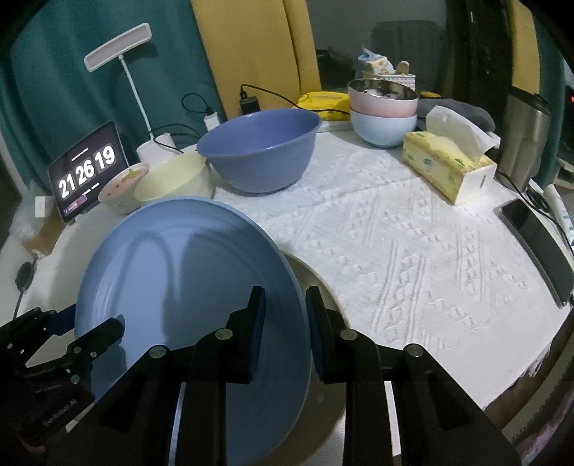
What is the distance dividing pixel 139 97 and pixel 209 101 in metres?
0.174

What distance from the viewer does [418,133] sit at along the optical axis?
246 millimetres

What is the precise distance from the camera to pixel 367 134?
1.023 feet

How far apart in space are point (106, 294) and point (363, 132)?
0.394 meters

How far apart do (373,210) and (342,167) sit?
102mm

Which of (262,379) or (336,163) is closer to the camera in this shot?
(262,379)

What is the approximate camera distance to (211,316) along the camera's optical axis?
134 mm

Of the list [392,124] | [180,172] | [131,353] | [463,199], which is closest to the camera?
[131,353]

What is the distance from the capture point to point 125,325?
13.1 cm

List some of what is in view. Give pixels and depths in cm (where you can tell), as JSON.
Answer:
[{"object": "cream bowl", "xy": [172, 179], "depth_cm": 31.1}, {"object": "tilted blue plate", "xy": [187, 287], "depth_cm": 14.5}, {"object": "cream plate", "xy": [309, 272]}]

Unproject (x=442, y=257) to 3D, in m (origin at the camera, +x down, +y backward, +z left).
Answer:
(0.023, -0.175, -0.153)

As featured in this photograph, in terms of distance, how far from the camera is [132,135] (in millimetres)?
436

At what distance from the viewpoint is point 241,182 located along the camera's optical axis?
0.258 metres

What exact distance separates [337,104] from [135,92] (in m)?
0.430

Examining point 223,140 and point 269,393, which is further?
point 223,140

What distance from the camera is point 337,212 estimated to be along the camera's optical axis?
0.807ft

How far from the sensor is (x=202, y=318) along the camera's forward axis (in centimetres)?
13.6

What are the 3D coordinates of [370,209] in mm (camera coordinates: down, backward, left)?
(-28, -238, -98)
